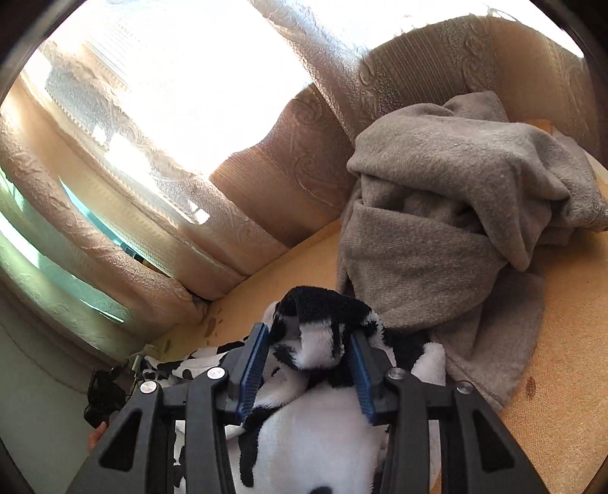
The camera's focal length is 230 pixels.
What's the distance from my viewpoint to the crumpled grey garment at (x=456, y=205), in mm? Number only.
109
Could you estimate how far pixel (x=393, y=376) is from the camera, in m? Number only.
0.074
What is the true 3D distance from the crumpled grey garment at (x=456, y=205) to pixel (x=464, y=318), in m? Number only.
0.069
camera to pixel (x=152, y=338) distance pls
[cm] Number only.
57.8
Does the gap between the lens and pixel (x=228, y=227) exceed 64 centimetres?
no
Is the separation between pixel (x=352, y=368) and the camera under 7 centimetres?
no
